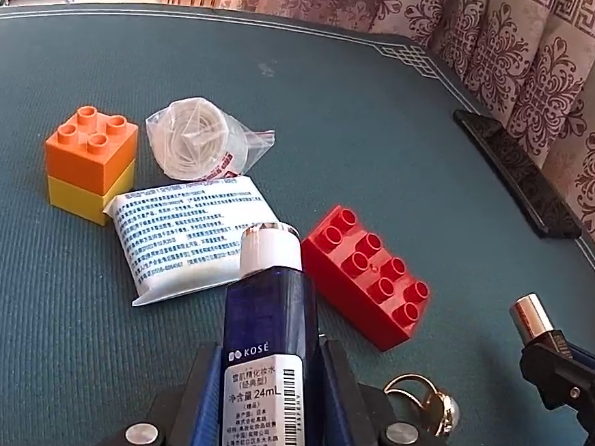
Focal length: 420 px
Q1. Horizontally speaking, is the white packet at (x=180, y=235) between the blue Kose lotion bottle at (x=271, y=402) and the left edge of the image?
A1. yes

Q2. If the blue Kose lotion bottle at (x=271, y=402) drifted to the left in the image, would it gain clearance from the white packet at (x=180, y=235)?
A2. no

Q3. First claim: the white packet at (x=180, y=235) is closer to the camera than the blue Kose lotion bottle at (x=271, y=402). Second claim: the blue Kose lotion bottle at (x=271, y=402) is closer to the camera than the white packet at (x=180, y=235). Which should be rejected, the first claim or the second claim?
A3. the first claim

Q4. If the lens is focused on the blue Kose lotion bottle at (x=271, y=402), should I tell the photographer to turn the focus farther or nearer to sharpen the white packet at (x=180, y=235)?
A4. farther

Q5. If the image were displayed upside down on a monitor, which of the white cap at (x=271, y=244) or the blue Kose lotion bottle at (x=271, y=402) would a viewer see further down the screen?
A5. the white cap

